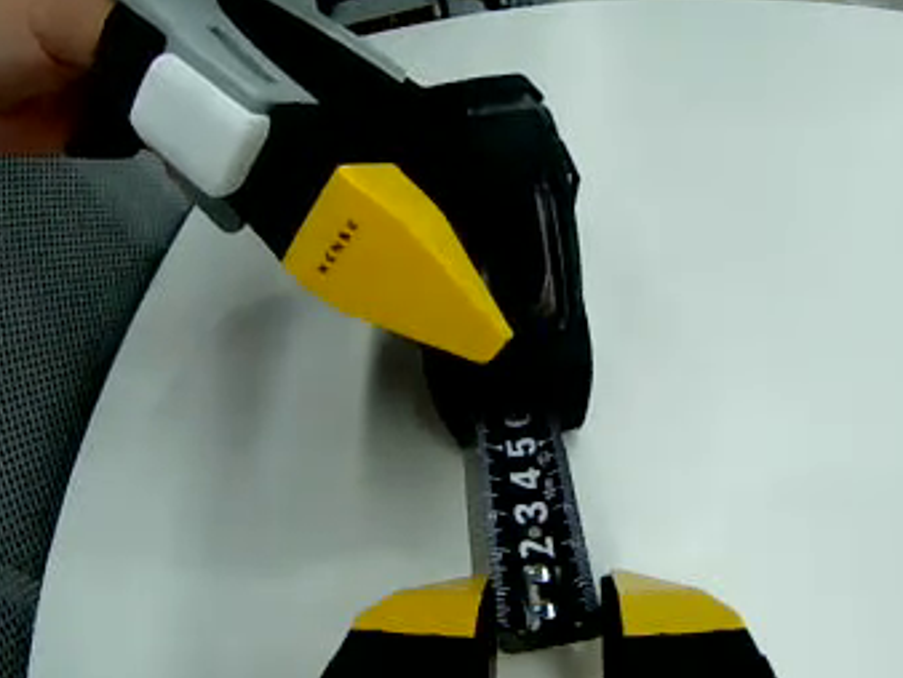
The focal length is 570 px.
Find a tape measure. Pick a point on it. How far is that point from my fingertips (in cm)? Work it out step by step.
Where the fingertips would meet: at (550, 567), depth ≈ 12.5 cm
Tape measure: at (524, 495), depth ≈ 13.0 cm
Forward = object depth − fingertip depth = 13.0 − 12.5 = 0.5 cm
Right of the fingertips ≈ -0.6 cm
Down from the fingertips ≈ -1.7 cm
Distance = √(forward² + right² + down²) = √(0.5² + (-0.6)² + (-1.7)²) = 1.9 cm
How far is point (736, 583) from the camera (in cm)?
12.7
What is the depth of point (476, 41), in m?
0.434
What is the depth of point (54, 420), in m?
0.182
